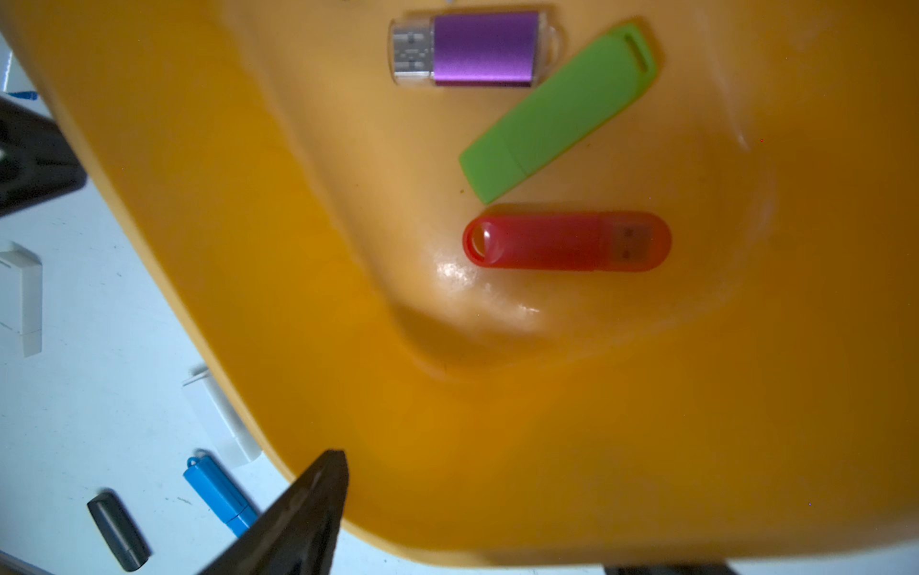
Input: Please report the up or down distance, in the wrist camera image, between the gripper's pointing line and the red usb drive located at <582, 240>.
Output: 5.0 cm up.
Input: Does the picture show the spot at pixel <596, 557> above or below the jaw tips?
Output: Below.
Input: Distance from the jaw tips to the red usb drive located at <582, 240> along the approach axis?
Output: 4.8 cm.
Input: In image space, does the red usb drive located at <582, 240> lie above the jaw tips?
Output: Yes.
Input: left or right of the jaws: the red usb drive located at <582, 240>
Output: Right.
